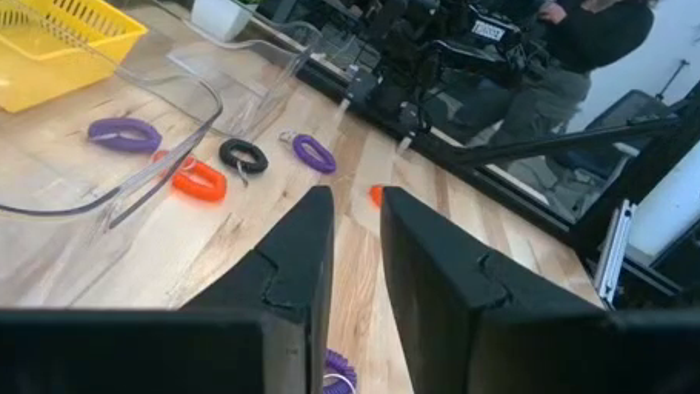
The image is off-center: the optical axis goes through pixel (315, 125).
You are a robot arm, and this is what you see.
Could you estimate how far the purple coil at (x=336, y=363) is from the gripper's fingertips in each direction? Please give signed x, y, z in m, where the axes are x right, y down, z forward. (0.004, 0.132, 0.205)
